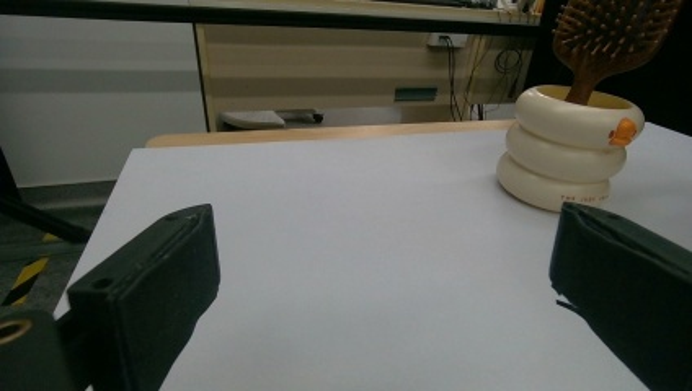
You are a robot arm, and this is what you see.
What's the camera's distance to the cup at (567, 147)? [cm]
30.3
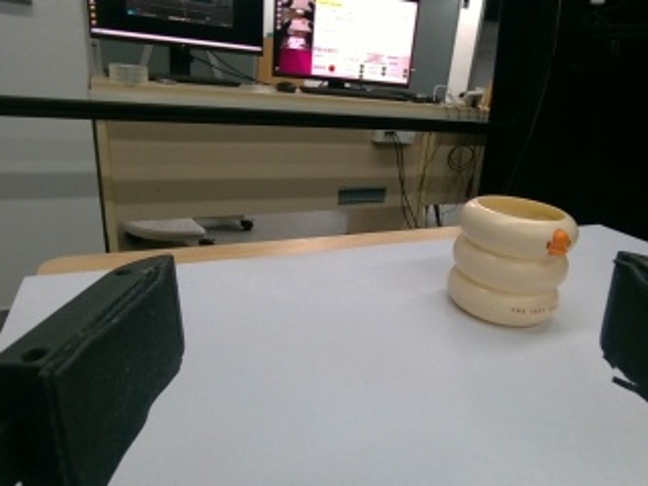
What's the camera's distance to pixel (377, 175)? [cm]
174.0
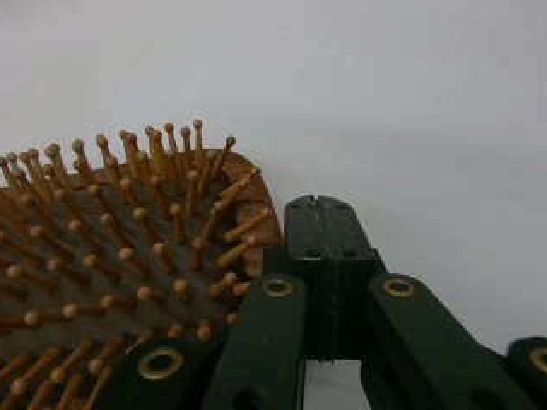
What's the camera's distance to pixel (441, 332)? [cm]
5.7
